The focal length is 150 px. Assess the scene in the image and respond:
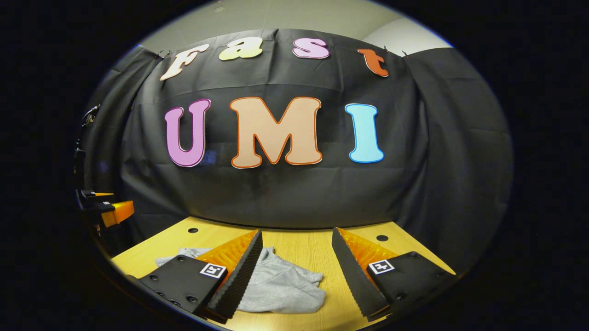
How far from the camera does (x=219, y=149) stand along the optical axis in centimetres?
53.7

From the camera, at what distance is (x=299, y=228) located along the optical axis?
0.686m

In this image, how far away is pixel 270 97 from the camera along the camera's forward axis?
0.511 metres

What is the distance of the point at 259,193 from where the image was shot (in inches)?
23.90

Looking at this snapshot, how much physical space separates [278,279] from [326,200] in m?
0.414

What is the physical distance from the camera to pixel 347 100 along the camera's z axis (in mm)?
538

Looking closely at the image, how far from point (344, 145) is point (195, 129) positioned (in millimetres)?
625

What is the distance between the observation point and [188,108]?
0.459 m

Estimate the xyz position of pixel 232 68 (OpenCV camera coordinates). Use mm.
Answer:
(-275, -500, 455)

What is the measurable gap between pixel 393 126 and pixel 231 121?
728 mm

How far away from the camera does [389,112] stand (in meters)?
0.554

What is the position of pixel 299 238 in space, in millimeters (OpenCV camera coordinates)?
(19, 364, 618)

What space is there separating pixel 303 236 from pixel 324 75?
0.827 m

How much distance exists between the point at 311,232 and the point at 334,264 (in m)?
0.263

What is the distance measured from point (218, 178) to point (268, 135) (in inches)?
11.46

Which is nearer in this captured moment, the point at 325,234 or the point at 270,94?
the point at 270,94

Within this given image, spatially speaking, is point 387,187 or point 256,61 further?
point 387,187

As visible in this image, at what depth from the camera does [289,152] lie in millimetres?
565

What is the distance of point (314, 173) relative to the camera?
591mm

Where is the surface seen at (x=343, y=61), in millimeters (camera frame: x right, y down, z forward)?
(225, -568, 486)

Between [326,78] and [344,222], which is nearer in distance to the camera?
[326,78]
